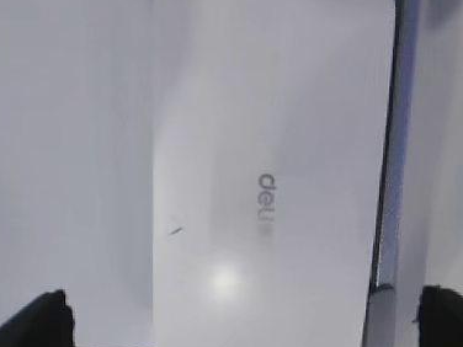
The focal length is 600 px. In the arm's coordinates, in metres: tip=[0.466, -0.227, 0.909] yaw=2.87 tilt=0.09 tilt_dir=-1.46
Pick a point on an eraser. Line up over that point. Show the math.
Eraser: pixel (271, 175)
Where the gripper would land: (245, 239)
Offset right in the picture ≈ 0.008 m
Offset up in the picture ≈ 0.018 m
Picture right, in the arm's axes = (cos(yaw), sin(yaw)) = (cos(2.87), sin(2.87)) = (-0.963, 0.268)
Picture up, in the arm's axes = (-sin(yaw), cos(yaw)) = (-0.268, -0.963)
Move = offset right · picture right + offset up · picture up = 0.008 · (-0.963, 0.268) + 0.018 · (-0.268, -0.963) = (-0.013, -0.015) m
Target = tip + move = (0.466, -0.227) + (-0.013, -0.015) = (0.453, -0.242) m
Length of the move = √((-0.013)² + (-0.015)²) = 0.01985 m
Lined up already (within 0.02 m)? 0.01985 < 0.02, so yes
